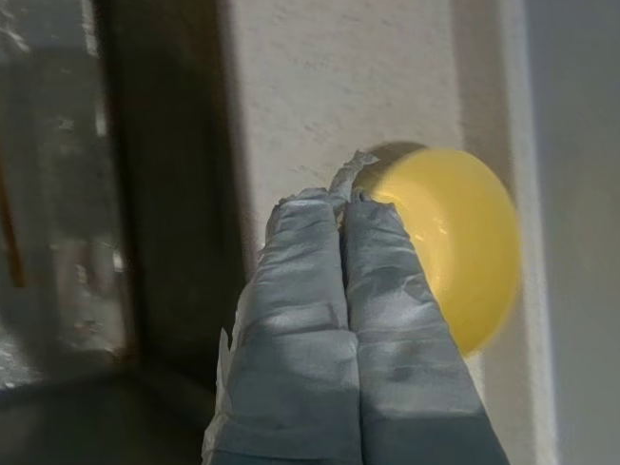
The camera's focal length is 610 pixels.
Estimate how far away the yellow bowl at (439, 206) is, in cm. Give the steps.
Actual size ~ 12.0 cm
Edge pixels: (397, 143), (510, 310)
Apparent size = sqrt((510 - 397)**2 + (310 - 143)**2) = 202 px
Distance = focal length * actual size / apparent size = 610 * 12.0 / 202 = 36.2 cm
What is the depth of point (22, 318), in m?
0.463
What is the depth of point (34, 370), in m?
0.465
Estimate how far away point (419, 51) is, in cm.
38.0
